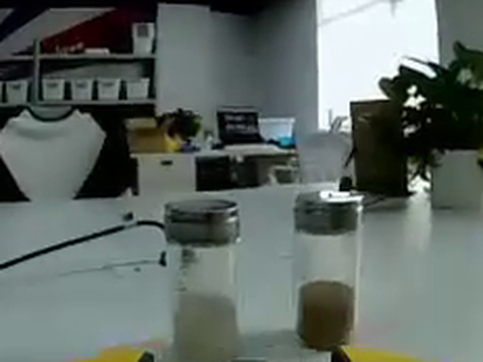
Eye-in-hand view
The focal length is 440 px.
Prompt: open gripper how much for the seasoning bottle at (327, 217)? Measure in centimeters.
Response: 4.9 cm.

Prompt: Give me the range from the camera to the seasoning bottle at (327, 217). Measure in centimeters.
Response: 31.4 cm.

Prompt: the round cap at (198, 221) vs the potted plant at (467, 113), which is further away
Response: The potted plant.

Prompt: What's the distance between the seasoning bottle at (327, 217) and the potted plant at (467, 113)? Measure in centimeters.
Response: 66.7 cm.

